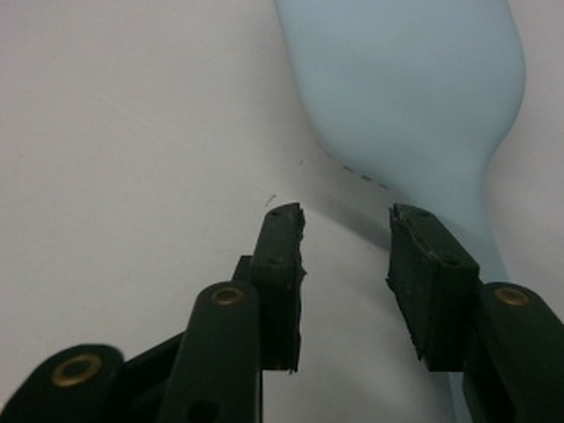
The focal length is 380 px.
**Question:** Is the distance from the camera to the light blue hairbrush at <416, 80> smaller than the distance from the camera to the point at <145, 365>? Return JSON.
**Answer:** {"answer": false}

